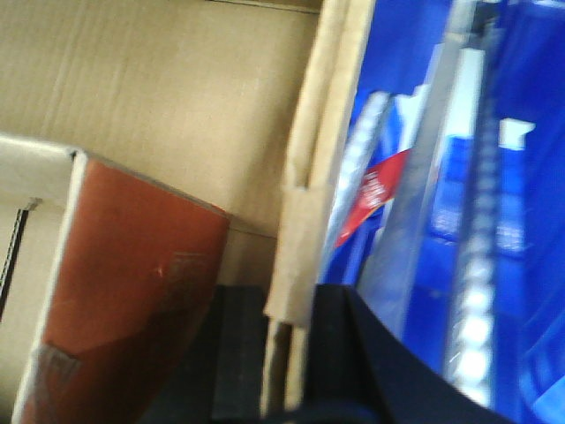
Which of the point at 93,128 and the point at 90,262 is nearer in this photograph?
the point at 90,262

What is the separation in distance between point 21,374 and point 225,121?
0.622ft

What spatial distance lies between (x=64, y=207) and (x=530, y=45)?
0.58m

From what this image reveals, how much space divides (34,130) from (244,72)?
5.65 inches

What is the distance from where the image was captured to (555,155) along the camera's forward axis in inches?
21.64

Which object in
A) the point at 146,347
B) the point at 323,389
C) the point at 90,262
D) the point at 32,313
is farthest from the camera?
the point at 32,313

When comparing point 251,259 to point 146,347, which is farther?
point 251,259

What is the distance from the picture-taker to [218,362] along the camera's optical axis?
81 millimetres

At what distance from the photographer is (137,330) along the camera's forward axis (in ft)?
0.52

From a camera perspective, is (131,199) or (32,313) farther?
(32,313)

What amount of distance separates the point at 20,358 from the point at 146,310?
141 mm

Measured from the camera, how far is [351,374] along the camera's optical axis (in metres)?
0.08

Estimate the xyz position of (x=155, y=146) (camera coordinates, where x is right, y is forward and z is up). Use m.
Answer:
(-0.081, 0.282, 0.033)

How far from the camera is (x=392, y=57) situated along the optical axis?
0.60m

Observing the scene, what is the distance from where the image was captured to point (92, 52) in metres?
0.29

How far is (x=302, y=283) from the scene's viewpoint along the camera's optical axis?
87 mm

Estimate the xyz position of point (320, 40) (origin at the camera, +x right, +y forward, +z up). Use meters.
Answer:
(0.009, 0.100, 0.036)

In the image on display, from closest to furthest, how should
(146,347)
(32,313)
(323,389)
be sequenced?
(323,389) < (146,347) < (32,313)

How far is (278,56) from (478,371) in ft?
0.98

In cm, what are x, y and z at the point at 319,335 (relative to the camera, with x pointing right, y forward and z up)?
(0.8, 9.2, -2.9)

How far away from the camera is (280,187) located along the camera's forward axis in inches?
10.68

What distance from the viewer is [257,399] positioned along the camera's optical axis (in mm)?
73

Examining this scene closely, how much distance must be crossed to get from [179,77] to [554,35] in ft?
1.48
